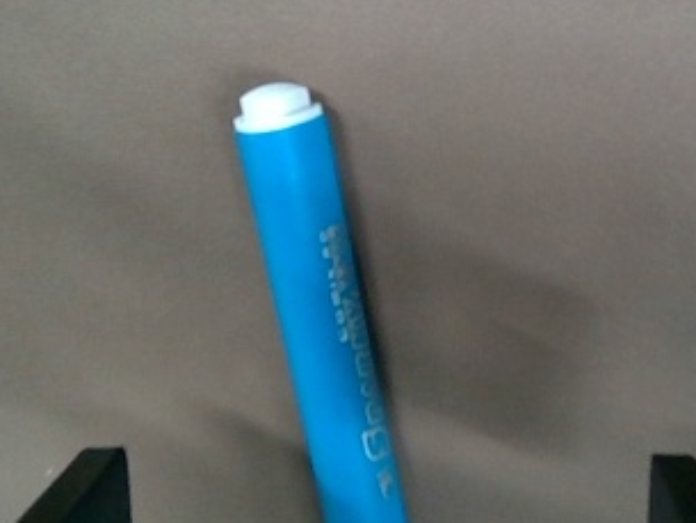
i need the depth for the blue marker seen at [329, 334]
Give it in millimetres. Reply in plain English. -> Roughly 155 millimeters from the viewpoint.
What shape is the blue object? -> It is a long, thin cylinder.
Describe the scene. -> A blue marker-like object with a white end and pale printing along its side lies on a plain grayish-brown surface. Soft shadows fall across the surface around it. Two black gripper tips show at the lower left and lower right edges.
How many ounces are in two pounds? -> 32 ounces
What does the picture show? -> The picture shows a blue marker-like object with a white end on a grayish-brown surface, with dark gripper tips at the lower edges.
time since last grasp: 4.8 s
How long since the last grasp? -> It has been 4.8 s since the last grasp.
